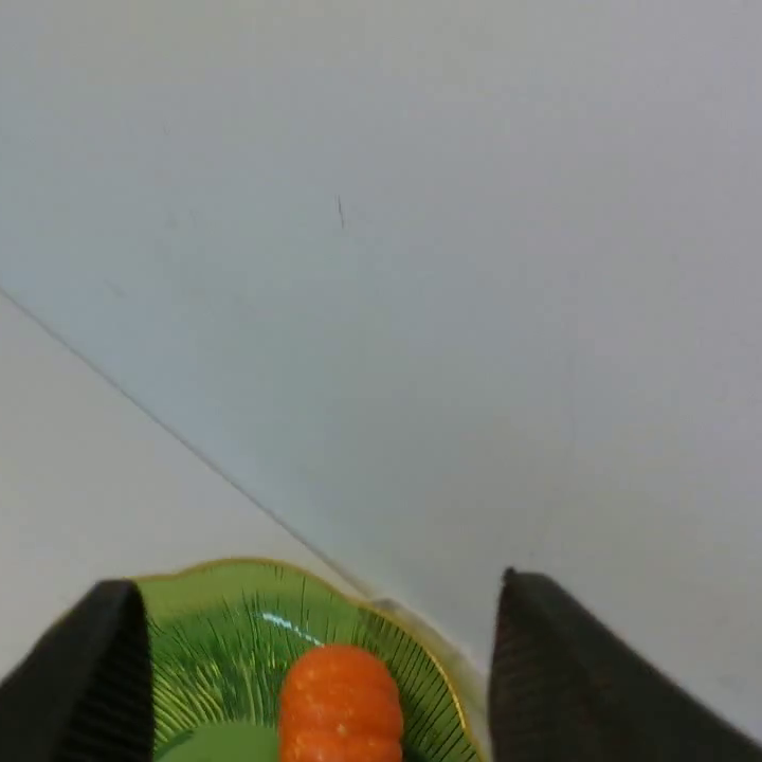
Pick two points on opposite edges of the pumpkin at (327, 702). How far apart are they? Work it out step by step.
Real span ≈ 5.3 cm
Edge pixels: (280, 702), (399, 702)
Apparent span = 399 - 280 = 119 px
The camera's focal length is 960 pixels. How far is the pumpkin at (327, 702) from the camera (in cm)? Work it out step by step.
Distance = focal length · real span / apparent span = 960 · 5.3 / 119 = 42.8 cm
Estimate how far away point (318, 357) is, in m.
0.412
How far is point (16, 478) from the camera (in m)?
0.527
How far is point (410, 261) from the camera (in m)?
0.335
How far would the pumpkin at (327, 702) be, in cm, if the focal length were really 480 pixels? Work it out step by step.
Distance = focal length · real span / apparent span = 480 · 5.3 / 119 = 21.4 cm
